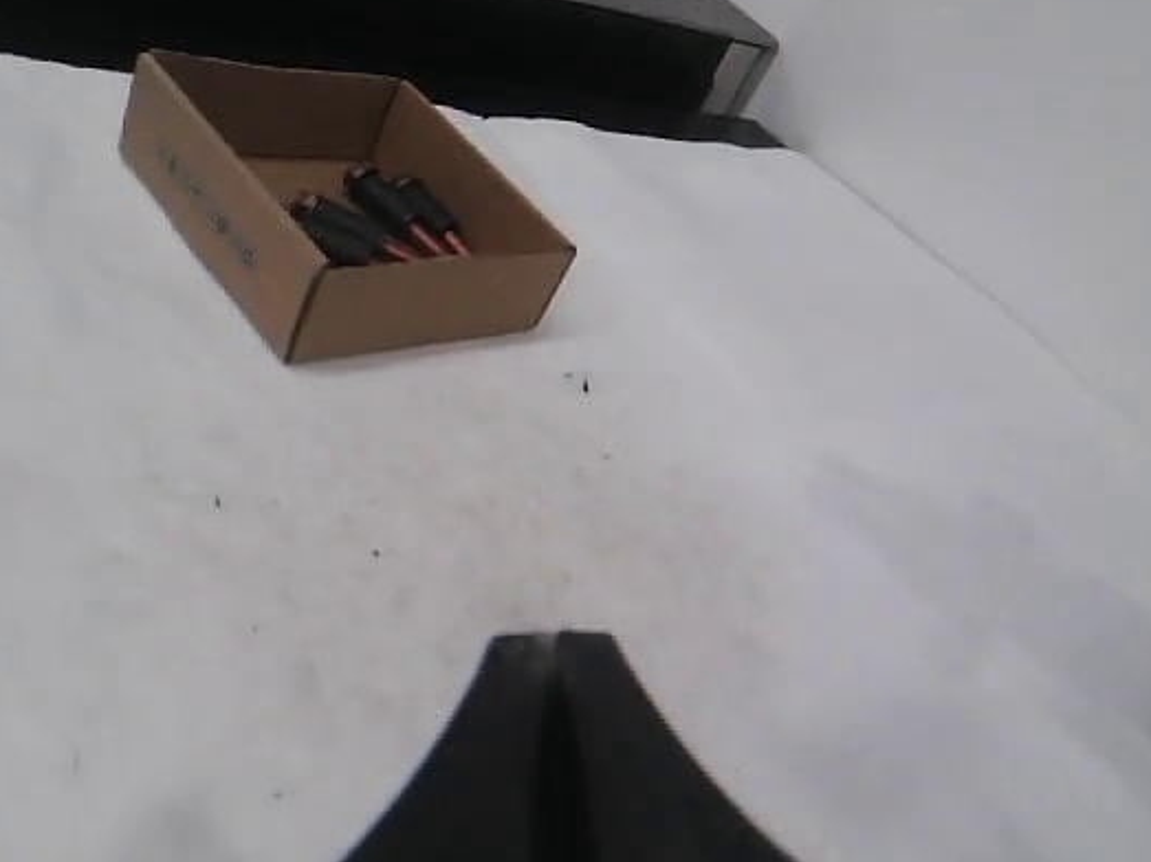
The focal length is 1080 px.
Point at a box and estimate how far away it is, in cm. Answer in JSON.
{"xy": [423, 304], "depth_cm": 46.3}
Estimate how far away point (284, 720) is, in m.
0.317
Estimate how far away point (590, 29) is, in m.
0.824
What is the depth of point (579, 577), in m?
0.422
